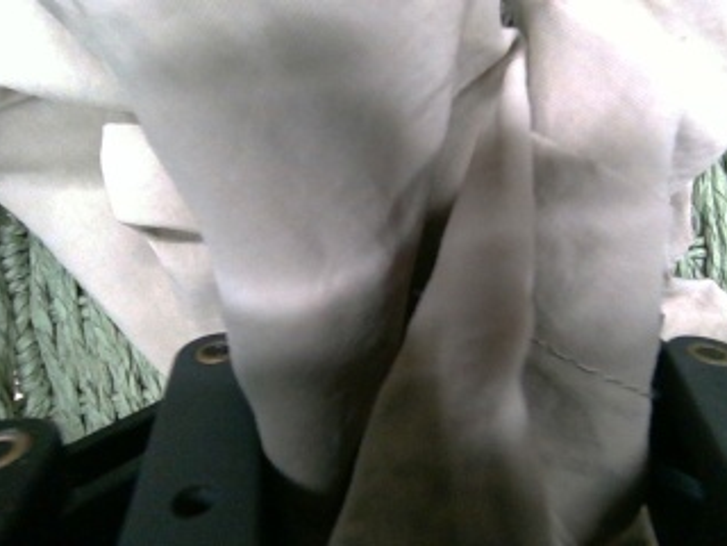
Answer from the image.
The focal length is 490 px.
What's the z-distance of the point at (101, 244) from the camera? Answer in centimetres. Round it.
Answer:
Maybe 11 cm.
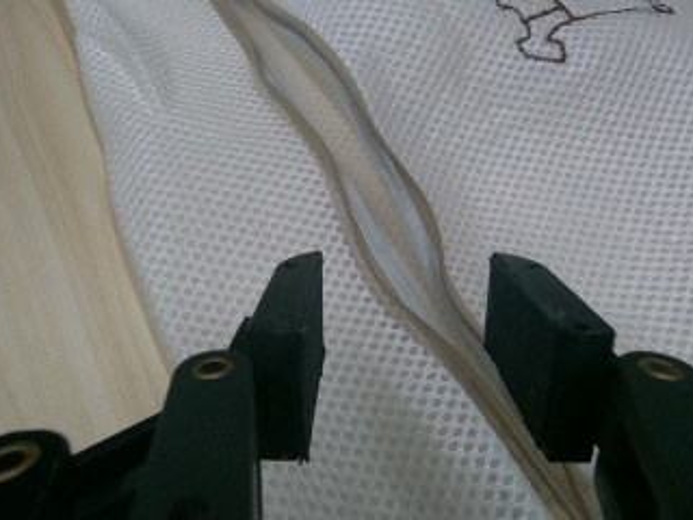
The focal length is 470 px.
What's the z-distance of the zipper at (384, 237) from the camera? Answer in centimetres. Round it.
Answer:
Maybe 16 cm.
